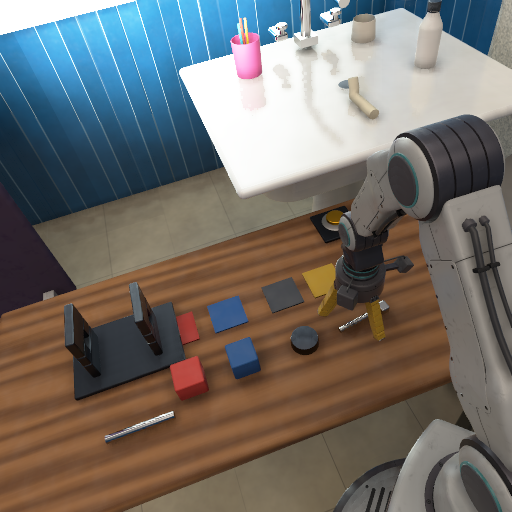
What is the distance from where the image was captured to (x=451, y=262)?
1.364ft

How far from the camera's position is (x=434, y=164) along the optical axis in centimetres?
38.9

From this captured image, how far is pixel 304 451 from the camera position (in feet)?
4.933

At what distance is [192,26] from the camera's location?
2.050 m

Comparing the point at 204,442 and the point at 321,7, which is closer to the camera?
the point at 204,442

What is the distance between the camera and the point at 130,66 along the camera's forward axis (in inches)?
82.11

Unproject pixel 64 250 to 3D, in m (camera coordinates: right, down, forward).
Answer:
(-1.039, -0.030, 2.343)

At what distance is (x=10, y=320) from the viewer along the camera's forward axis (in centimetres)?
102.3

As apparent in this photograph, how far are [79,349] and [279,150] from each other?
636mm

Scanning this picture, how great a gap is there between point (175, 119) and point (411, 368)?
1944mm

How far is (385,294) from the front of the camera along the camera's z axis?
3.070 feet

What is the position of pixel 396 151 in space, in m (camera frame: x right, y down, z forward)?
(0.139, -0.104, 0.428)

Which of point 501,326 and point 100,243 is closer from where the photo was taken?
point 501,326

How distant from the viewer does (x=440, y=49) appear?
1298 millimetres

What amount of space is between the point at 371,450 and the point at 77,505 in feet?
3.441

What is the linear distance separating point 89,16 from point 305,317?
5.704ft

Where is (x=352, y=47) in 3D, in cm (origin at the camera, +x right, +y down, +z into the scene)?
(30.9, -66.7, 138.2)

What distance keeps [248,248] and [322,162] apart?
27.4 cm

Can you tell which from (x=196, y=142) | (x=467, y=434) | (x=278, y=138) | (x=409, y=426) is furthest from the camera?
(x=196, y=142)

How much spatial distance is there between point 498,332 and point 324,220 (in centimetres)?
70.7

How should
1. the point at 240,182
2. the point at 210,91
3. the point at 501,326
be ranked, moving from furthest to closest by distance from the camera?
the point at 210,91 > the point at 240,182 > the point at 501,326

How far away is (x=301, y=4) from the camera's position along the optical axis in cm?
131.7

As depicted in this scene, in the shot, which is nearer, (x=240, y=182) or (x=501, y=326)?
(x=501, y=326)
